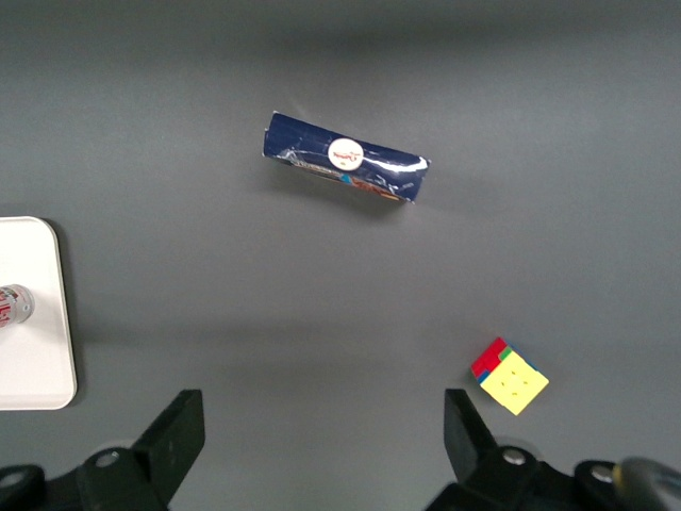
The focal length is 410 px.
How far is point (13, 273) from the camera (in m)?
0.55
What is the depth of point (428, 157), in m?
0.49
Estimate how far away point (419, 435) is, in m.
0.54
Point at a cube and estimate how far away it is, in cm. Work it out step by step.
Position in the image: (509, 376)
Endpoints: (490, 395), (523, 359)
Span in the image = √((523 - 490)² + (395 - 359)²) = 49 px
True span ≈ 5.6 cm
Depth = focal length × true span / span in the image = 410 × 5.6 / 49 = 46.9 cm
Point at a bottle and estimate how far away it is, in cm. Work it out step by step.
Position in the image: (13, 306)
Endpoints: (17, 285), (17, 323)
Span in the image = 323 - 285 = 38 px
True span ≈ 5.0 cm
Depth = focal length × true span / span in the image = 410 × 5.0 / 38 = 53.9 cm
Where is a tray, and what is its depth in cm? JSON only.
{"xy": [40, 351], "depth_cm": 55.9}
